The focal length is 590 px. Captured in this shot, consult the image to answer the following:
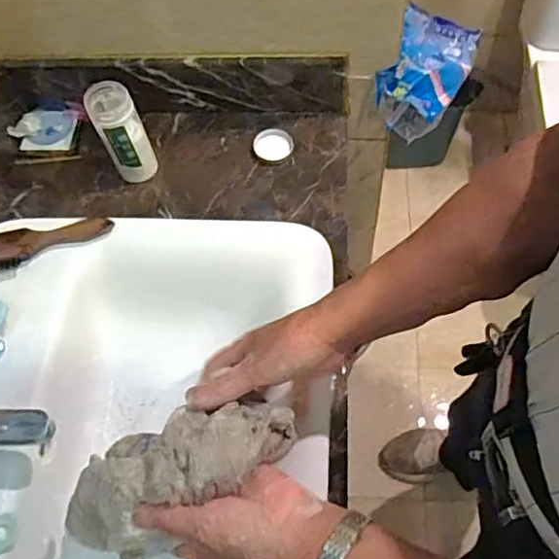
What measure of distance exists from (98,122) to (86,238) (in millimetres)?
173

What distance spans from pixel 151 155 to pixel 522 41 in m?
1.025

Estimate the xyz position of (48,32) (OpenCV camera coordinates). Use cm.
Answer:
(-31.0, -33.5, 81.9)

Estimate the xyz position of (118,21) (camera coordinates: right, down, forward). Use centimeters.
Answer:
(-21.2, -34.3, 79.7)

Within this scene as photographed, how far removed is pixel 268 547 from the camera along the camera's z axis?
42.3 cm

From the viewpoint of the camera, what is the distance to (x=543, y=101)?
1264 mm

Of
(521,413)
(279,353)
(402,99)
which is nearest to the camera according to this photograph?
(521,413)

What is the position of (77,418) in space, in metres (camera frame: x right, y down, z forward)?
(-0.240, 0.166, 0.735)

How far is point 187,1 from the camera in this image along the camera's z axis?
0.765 metres

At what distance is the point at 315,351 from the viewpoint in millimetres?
491

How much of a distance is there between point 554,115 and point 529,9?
290mm

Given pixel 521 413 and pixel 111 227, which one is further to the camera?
pixel 111 227

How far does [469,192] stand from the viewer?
0.465m

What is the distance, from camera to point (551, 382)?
339 millimetres

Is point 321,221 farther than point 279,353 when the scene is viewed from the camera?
Yes

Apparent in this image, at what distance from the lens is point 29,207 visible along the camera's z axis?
0.880 m

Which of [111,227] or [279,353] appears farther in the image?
[111,227]

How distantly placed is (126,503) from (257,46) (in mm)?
614

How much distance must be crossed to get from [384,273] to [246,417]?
0.547ft

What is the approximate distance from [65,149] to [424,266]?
649 millimetres

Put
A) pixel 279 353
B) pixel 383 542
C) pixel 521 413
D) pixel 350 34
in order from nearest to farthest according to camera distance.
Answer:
pixel 521 413 < pixel 383 542 < pixel 279 353 < pixel 350 34

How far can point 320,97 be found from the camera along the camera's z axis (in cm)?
89.1

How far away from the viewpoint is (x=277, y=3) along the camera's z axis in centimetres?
76.2
